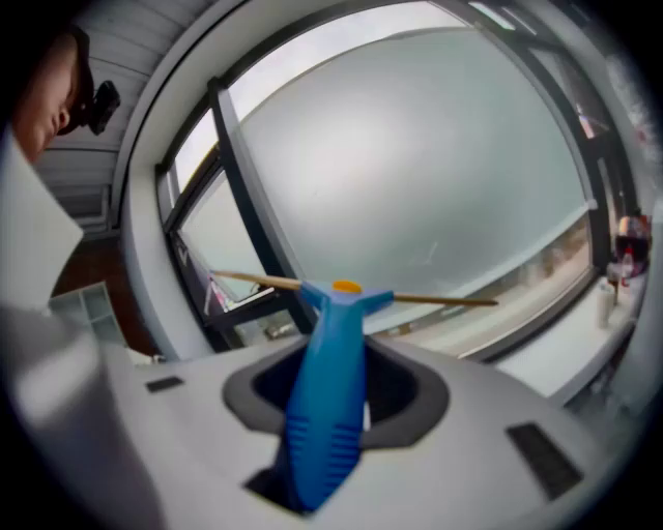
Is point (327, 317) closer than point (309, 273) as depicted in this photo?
Yes

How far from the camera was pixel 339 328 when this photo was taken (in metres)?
0.08

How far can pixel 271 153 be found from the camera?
621 millimetres

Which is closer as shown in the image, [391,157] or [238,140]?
[391,157]

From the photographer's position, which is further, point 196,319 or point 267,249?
point 196,319

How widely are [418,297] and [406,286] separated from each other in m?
0.50

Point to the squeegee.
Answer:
(328, 332)

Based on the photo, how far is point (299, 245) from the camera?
674 mm

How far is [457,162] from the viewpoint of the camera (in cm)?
43.3

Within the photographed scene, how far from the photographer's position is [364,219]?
0.58 m

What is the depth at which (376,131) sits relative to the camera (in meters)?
0.49

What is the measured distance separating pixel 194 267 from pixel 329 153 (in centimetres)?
129.3

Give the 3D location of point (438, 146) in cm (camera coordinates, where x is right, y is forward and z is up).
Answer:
(38.9, 44.0, 43.1)

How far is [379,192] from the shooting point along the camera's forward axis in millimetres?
541

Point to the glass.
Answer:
(414,177)

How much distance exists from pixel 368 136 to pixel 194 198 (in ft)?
3.39

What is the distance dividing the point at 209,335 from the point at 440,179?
171.4 cm

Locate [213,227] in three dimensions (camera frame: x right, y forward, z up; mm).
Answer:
(-797, 864, 225)

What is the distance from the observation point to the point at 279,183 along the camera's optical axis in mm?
642
